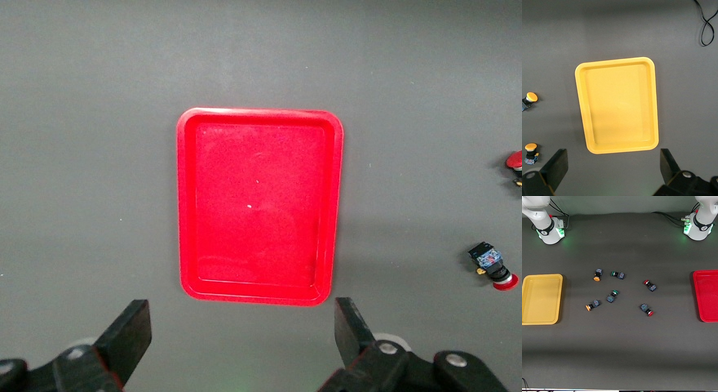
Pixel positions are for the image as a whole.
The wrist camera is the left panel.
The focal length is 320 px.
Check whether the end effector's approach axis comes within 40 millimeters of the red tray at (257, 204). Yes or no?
Yes.
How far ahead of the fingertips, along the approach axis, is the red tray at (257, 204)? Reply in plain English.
Depth-wise, along the approach, the red tray at (257, 204) lies in front of the fingers by 389 millimeters.
